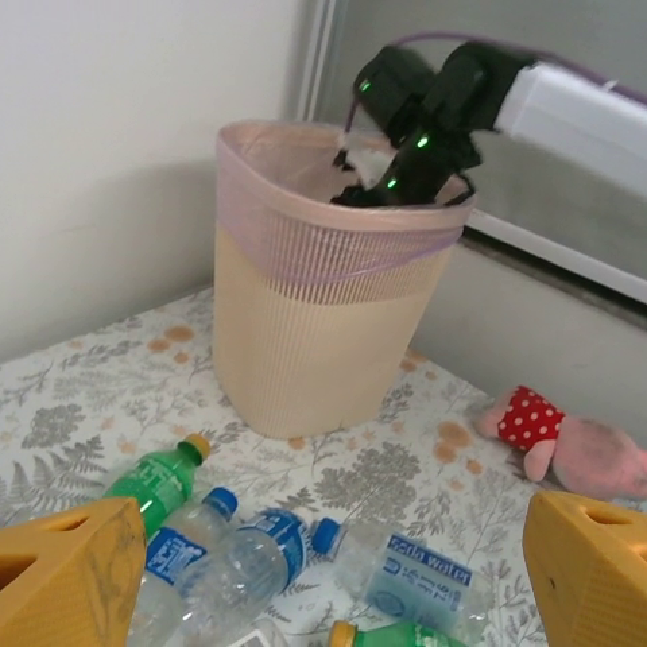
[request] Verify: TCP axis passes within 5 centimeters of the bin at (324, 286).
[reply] no
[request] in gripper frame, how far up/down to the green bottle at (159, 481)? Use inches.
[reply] down by 10.1 inches
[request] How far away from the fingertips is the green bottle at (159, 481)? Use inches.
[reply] 16.4 inches
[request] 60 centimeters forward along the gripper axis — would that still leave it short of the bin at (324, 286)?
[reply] no
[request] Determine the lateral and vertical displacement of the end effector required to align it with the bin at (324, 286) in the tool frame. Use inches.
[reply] left by 0.2 inches / down by 4.3 inches
